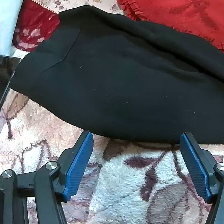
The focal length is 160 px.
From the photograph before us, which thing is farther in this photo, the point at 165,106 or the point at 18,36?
the point at 18,36

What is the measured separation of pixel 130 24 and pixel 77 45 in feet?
0.33

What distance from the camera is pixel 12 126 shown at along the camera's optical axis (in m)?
0.20

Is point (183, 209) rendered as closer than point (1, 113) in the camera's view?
Yes

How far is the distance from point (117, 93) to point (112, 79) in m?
0.03

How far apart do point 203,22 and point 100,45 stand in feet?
0.76

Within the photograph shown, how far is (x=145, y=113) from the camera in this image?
186 millimetres

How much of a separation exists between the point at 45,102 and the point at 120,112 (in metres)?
0.09

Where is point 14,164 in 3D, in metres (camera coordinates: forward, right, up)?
(0.179, -0.131, -0.072)

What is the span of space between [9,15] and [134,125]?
354 mm

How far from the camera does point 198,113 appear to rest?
0.631 ft

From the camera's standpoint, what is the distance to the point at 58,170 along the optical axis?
8.1 cm

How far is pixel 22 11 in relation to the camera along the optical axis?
0.30 metres

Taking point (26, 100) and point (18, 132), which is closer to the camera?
point (18, 132)

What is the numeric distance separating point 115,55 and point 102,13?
103mm

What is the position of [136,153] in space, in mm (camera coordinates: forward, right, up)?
(178, 27, -48)

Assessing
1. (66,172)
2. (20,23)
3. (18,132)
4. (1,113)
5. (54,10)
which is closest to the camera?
(66,172)

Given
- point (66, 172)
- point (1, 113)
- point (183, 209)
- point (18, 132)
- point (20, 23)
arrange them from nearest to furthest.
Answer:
point (66, 172)
point (183, 209)
point (18, 132)
point (1, 113)
point (20, 23)

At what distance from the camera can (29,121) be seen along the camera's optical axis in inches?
7.98

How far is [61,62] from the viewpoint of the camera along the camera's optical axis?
0.23 metres

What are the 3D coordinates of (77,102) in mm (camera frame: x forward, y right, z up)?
(185, -40, 11)

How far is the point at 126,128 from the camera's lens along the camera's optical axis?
176 millimetres

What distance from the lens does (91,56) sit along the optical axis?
0.24 meters
